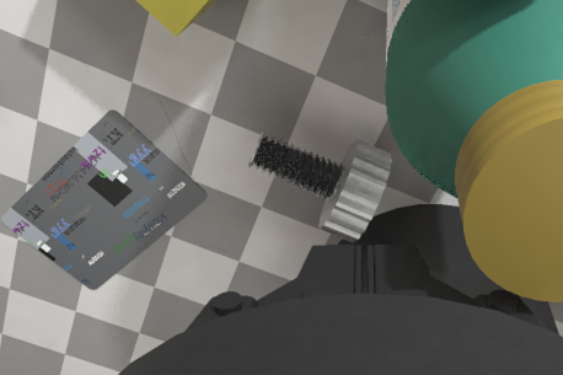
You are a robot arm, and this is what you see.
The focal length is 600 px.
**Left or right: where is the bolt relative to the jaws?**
The bolt? left.

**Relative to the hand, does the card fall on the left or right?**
Should be left.

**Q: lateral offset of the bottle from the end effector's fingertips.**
Approximately 23 mm to the right.

